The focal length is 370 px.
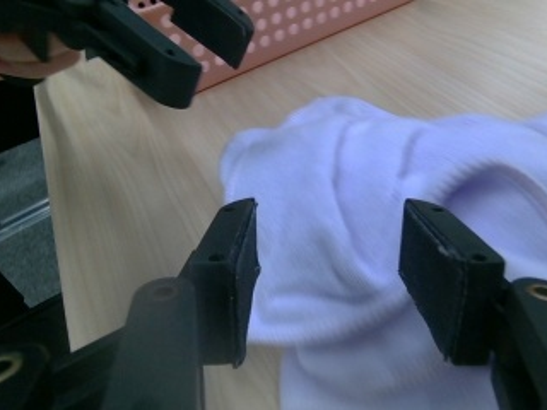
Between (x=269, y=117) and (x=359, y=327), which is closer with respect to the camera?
(x=359, y=327)

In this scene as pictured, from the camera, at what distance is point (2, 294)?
1.413ft

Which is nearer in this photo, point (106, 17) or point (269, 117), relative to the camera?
point (106, 17)

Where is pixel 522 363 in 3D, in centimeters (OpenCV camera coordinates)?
(4.2, 2.7, 6.0)

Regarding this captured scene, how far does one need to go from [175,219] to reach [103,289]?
60 mm

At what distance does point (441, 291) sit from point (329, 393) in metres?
0.105

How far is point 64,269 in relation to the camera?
0.246 m

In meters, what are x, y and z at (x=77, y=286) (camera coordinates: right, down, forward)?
(-0.119, 0.050, 0.235)

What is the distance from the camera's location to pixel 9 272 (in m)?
1.151

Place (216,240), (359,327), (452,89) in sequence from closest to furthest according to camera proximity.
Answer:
1. (216,240)
2. (359,327)
3. (452,89)

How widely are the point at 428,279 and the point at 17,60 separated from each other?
228 mm

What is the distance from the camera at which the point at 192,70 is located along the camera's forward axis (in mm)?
165

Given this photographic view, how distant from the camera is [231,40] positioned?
7.58 inches

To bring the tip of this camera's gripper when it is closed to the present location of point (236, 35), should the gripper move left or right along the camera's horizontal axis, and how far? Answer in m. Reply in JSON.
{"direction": "left", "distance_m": 0.034}

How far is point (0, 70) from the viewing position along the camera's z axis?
21.2 cm

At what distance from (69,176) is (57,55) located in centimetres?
12.6

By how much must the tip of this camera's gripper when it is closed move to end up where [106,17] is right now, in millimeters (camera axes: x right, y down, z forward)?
(-89, -88, 55)

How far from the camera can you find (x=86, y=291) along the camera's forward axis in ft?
0.758

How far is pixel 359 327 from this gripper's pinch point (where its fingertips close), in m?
0.060

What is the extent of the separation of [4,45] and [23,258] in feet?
3.895

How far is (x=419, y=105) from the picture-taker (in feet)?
0.902

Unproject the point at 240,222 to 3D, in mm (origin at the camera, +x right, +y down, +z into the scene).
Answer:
(-8, 4, 90)

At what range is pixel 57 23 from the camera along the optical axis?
0.551ft

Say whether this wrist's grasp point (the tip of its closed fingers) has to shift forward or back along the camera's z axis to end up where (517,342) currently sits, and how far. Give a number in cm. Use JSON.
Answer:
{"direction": "back", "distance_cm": 5.4}

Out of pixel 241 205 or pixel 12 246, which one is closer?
pixel 241 205

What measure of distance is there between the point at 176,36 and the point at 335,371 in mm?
275

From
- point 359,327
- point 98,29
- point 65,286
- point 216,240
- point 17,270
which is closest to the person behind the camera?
point 216,240
